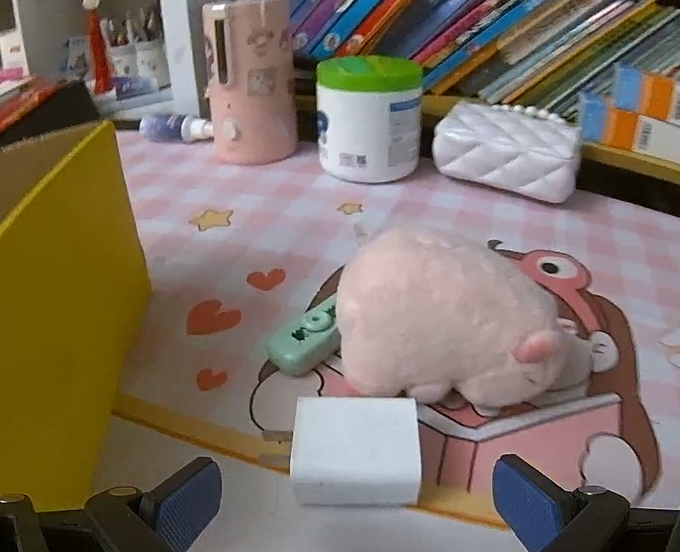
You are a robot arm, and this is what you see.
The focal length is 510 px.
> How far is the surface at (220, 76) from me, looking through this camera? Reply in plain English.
The range from the camera to the surface at (220, 76) is 442 millimetres.
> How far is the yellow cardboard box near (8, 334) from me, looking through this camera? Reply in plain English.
The range from the camera to the yellow cardboard box near (8, 334) is 154 millimetres.
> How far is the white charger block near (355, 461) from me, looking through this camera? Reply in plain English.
The range from the camera to the white charger block near (355, 461) is 187 millimetres.
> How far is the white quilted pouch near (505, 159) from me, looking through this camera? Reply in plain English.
The range from the camera to the white quilted pouch near (505, 159) is 403 millimetres.
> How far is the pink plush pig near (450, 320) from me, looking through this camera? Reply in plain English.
The range from the camera to the pink plush pig near (450, 320) is 208 millimetres.
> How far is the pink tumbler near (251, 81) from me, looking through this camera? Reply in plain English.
The range from the camera to the pink tumbler near (251, 81) is 448 millimetres.
